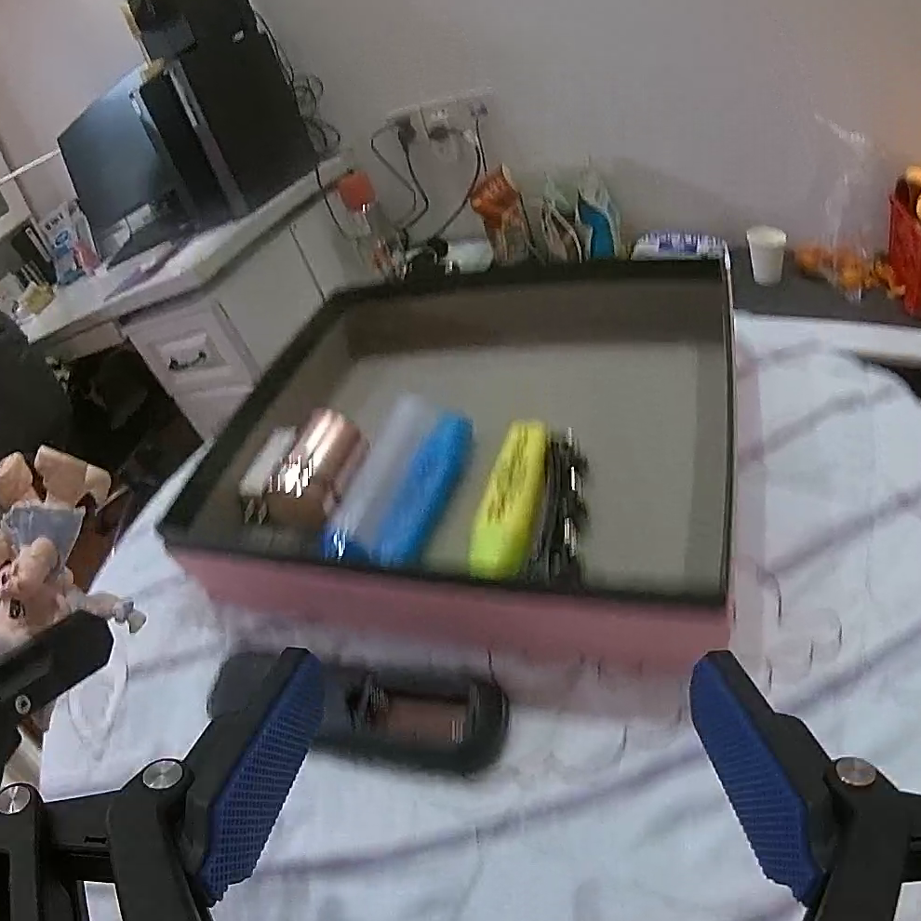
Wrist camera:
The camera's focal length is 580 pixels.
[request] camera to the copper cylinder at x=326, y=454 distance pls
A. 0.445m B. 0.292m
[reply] B
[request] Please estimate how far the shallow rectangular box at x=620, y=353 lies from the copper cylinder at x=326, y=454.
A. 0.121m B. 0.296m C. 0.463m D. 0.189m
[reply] D
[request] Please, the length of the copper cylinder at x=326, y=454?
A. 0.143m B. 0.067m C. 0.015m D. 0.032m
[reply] B
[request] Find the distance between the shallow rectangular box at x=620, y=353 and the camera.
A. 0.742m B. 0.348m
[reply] B
